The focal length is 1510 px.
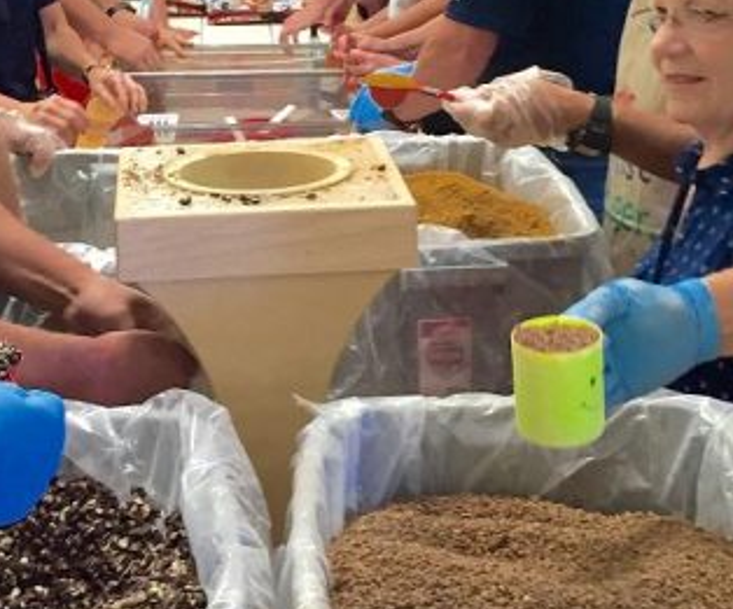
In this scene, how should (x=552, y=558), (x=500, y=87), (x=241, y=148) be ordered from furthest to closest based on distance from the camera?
(x=500, y=87), (x=241, y=148), (x=552, y=558)

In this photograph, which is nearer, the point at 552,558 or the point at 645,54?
the point at 552,558

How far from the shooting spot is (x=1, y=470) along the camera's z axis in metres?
1.12

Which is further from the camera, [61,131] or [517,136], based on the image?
[61,131]

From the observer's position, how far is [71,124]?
2572 millimetres

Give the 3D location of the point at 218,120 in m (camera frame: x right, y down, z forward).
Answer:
(-0.28, -0.35, 2.80)

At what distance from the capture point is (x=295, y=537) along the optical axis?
49.4 inches

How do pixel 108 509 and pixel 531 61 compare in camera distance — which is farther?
pixel 531 61

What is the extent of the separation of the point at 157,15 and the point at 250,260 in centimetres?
285

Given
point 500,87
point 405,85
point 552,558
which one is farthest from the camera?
point 405,85

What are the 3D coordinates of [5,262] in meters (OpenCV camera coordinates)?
(-0.46, -0.05, 1.92)

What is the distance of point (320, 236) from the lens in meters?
1.51

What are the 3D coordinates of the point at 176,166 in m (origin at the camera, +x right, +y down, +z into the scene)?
(-0.21, -0.15, 1.67)

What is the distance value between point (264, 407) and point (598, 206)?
1.14 meters

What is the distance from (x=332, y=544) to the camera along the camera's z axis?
133cm

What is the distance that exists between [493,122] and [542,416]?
901mm

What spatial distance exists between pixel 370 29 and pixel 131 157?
2.13 m

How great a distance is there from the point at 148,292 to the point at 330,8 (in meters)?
2.78

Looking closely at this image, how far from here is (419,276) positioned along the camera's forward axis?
76.6 inches

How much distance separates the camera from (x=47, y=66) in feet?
10.9

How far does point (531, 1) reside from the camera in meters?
2.61

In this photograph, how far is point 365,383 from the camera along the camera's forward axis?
1.98 m

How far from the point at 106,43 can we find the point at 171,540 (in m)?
2.39
